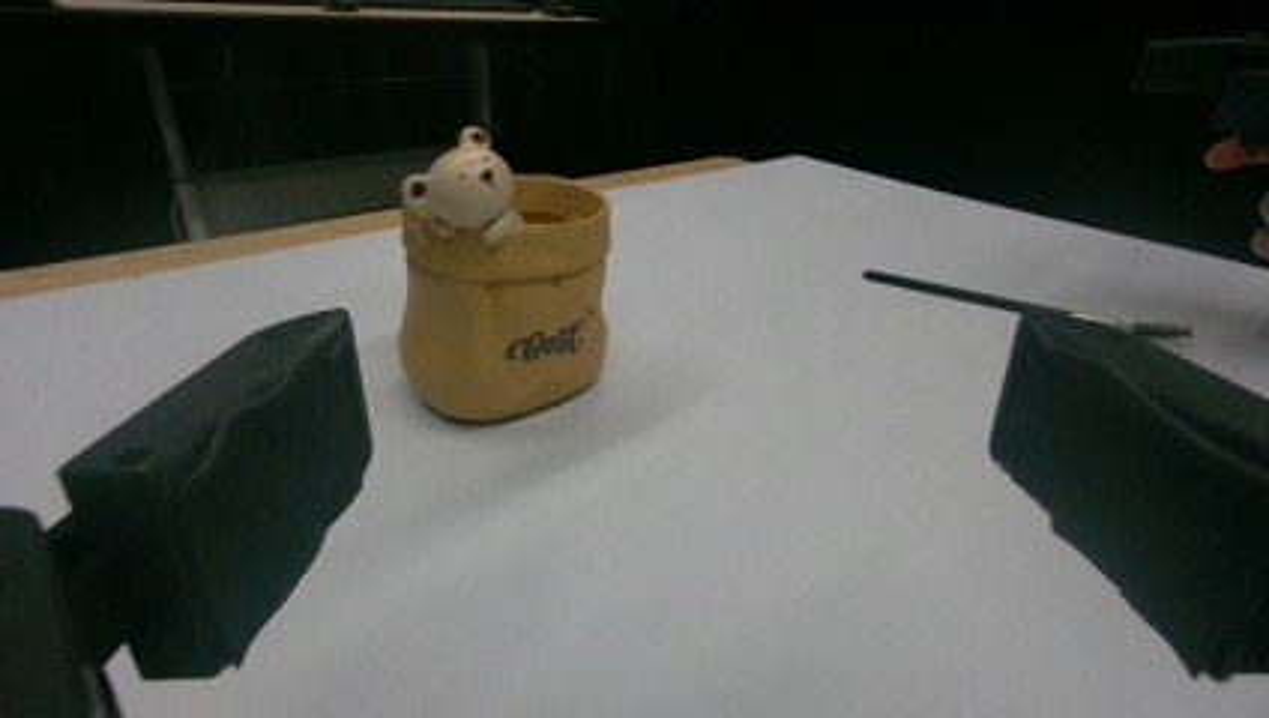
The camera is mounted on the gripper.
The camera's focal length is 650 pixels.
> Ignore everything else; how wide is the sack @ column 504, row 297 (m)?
0.07 meters
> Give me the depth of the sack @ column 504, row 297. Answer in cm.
23 centimeters
